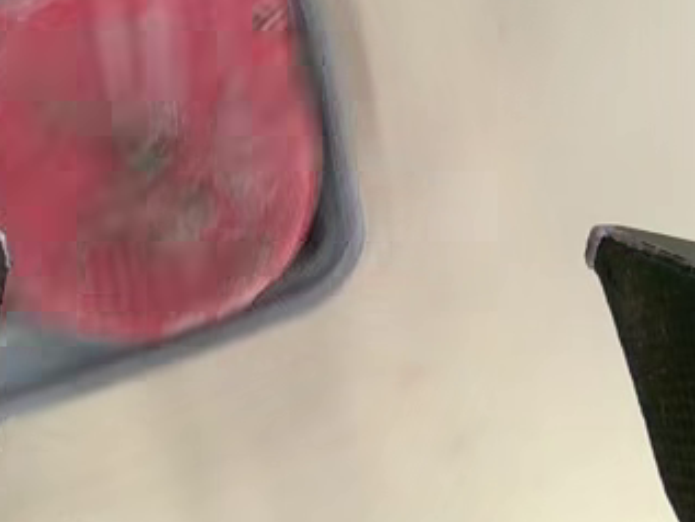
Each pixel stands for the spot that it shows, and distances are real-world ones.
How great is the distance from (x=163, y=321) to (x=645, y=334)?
0.07 meters

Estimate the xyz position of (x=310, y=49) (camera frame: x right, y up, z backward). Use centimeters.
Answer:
(-0.7, 4.2, -16.9)

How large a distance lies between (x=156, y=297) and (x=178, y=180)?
0.02m

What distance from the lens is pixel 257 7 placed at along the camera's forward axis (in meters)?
0.14

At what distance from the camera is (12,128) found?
0.410 feet

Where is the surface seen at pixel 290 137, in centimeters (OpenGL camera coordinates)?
(-1.0, 2.1, -14.7)

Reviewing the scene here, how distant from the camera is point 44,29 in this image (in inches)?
4.94

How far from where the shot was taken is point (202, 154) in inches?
5.50

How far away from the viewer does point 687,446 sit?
0.292 feet

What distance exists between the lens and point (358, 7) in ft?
0.56

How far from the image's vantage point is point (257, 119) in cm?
14.4

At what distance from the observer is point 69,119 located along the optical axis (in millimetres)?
129

